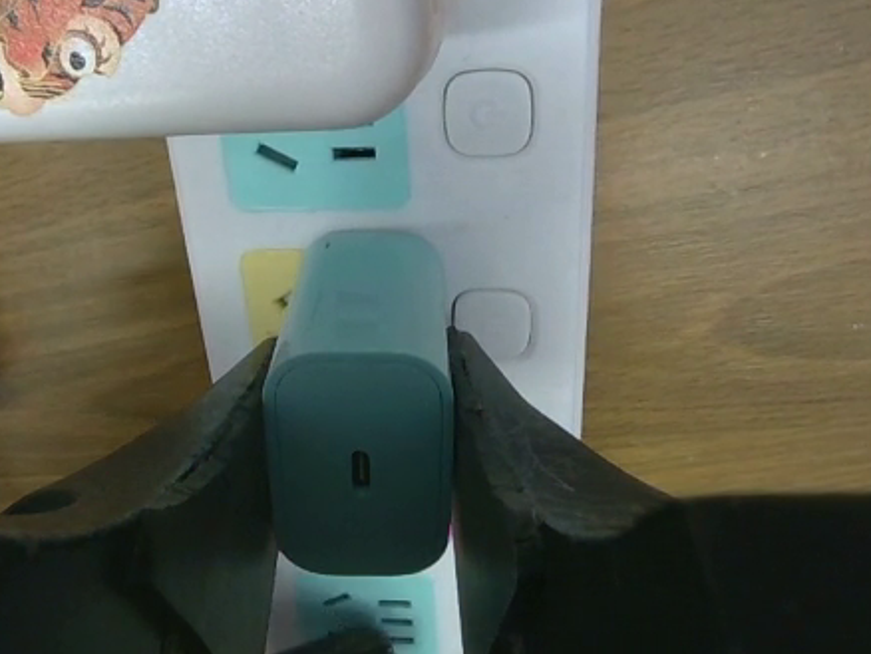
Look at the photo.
If the arm must grab whichever item is horizontally nearer the right edge of the image, which does it take, the white socket strip or the teal plug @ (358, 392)?
=> the white socket strip
If you packed items into a bag while scanning the picture left to right, would the teal plug go in after the white socket strip?
=> no
If this photo were flipped upside down, would the white socket strip appear above the teal plug?
=> no
